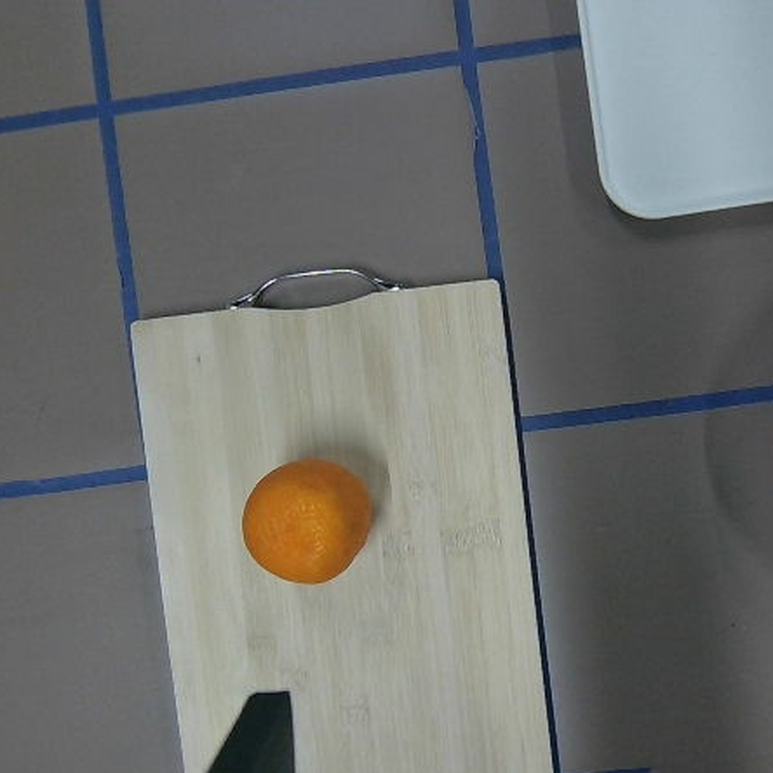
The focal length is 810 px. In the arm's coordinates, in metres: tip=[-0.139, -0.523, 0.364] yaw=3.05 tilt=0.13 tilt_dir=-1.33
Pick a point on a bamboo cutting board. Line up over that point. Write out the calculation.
Bamboo cutting board: pixel (408, 665)
Going straight down, the gripper lands at: (517, 512)
Error right in the image ≈ -0.073 m
Error up in the image ≈ -0.099 m
Image right, in the arm's axes = (cos(yaw), sin(yaw)) = (cos(3.05), sin(3.05)) = (-0.996, 0.091)
Image up, in the arm's axes = (-sin(yaw), cos(yaw)) = (-0.091, -0.996)
Move = error right × image right + error up × image up = -0.073 × (-0.996, 0.091) + (-0.099) × (-0.091, -0.996) = (0.082, 0.092) m
New position = tip + move = (-0.139, -0.523) + (0.082, 0.092) = (-0.057, -0.431) m
Distance to move = √(0.082² + 0.092²) = 0.123 m
Already lined up (within 0.02 m)? 0.123 ≥ 0.02, so no
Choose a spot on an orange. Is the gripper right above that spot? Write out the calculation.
Orange: pixel (309, 512)
Going straight down, the gripper lands at: (517, 512)
Error right in the image ≈ -0.117 m
Error up in the image ≈ 0.010 m
Image right, in the arm's axes = (cos(yaw), sin(yaw)) = (cos(3.05), sin(3.05)) = (-0.996, 0.091)
Image up, in the arm's axes = (-sin(yaw), cos(yaw)) = (-0.091, -0.996)
Move = error right × image right + error up × image up = -0.117 × (-0.996, 0.091) + 0.010 × (-0.091, -0.996) = (0.116, -0.021) m
New position = tip + move = (-0.139, -0.523) + (0.116, -0.021) = (-0.023, -0.544) m
Distance to move = √(0.116² + (-0.021)²) = 0.118 m
Lined up (within 0.02 m)? 0.118 ≥ 0.02, so no
